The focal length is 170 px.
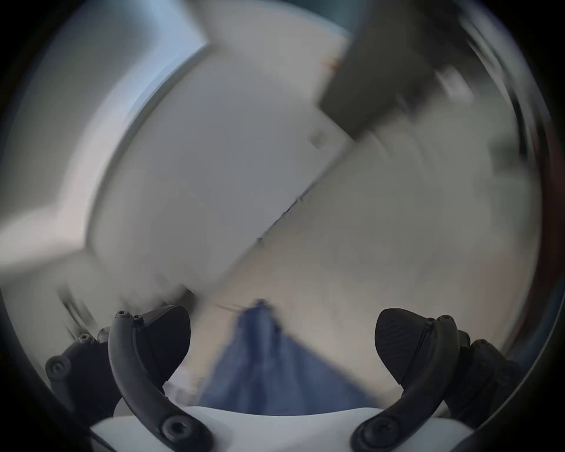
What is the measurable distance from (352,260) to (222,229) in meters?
1.29

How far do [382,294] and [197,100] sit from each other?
1.94 m

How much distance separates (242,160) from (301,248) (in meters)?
1.05

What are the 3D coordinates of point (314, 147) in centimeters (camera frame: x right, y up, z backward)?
(27.9, 71.2, -137.7)

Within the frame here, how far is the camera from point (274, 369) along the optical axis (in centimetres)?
22.7

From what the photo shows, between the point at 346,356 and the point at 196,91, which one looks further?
the point at 196,91

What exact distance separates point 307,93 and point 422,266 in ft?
5.61

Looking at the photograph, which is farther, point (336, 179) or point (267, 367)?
point (336, 179)

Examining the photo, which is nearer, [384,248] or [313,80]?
[384,248]

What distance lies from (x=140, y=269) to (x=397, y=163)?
237.8 cm

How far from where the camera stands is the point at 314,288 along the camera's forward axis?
38.7cm

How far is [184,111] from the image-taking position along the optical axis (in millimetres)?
1198

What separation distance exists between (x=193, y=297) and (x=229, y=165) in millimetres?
1399

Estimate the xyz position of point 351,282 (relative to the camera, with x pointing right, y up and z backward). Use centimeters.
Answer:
(14.0, -11.3, -31.2)

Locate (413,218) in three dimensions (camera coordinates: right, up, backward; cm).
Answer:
(28.0, 1.9, -29.0)

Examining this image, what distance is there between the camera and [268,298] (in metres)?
0.50

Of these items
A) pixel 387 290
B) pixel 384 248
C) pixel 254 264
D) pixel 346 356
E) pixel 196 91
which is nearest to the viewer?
pixel 346 356

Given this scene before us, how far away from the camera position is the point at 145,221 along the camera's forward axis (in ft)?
4.42

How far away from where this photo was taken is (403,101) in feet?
1.97

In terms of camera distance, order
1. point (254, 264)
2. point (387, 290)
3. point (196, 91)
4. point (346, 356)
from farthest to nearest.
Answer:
point (196, 91), point (254, 264), point (387, 290), point (346, 356)

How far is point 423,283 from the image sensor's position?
18.5cm

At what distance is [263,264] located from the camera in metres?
0.83

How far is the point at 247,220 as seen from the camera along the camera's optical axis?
1.45 metres
